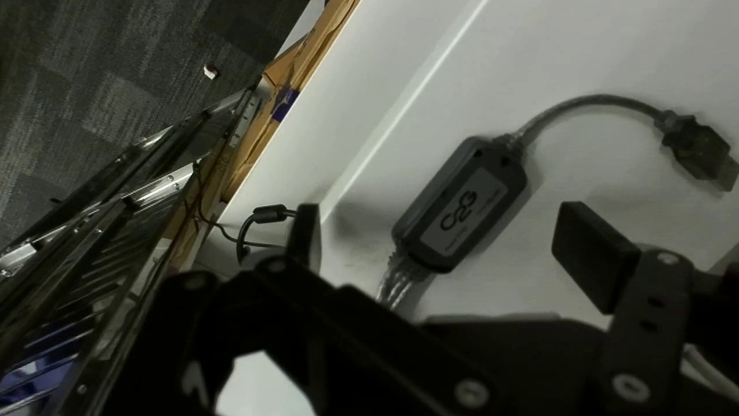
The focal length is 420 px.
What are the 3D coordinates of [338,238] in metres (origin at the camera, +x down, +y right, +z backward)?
(0.011, -0.012, -0.161)

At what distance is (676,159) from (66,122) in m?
1.733

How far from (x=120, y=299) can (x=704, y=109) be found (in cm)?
38.9

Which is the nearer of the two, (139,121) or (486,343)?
(486,343)

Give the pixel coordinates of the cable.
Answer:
(462, 202)

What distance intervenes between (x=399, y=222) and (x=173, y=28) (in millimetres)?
1470

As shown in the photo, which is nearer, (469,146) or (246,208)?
(469,146)

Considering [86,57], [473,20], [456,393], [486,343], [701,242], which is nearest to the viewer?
[456,393]

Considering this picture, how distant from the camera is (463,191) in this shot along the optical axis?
149 millimetres

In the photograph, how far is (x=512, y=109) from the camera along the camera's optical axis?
14.8 cm

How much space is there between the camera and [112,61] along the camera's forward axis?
1.372m

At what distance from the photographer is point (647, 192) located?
0.172m

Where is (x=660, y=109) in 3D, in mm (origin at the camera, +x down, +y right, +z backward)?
(-37, 108, -156)

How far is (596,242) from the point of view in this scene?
133 millimetres

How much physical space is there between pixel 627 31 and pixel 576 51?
0.72 inches

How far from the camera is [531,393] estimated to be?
0.254ft

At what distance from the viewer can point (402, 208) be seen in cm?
15.9

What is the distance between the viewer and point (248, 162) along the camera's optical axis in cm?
57.7
